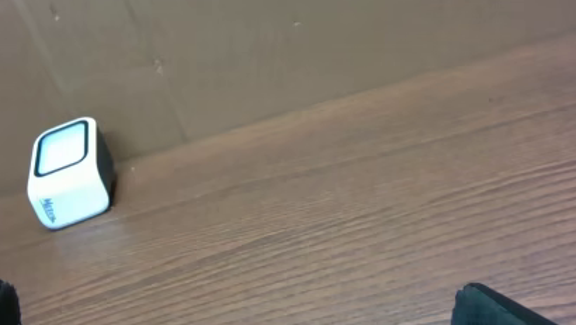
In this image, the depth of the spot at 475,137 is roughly 46.6cm.
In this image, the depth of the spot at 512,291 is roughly 30.8cm.
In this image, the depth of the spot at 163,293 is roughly 39.1cm.
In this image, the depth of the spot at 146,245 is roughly 45.8cm.
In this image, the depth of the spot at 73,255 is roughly 47.9cm.
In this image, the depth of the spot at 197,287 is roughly 38.5cm.
